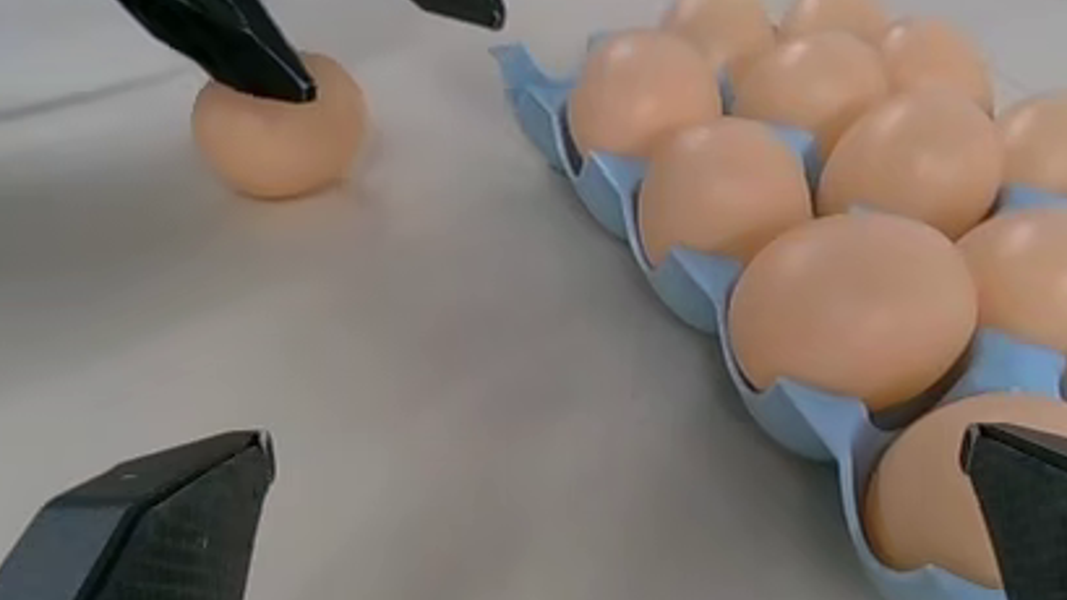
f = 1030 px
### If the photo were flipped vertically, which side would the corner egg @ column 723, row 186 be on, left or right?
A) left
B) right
B) right

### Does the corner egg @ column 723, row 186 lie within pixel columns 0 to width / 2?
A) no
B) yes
A) no

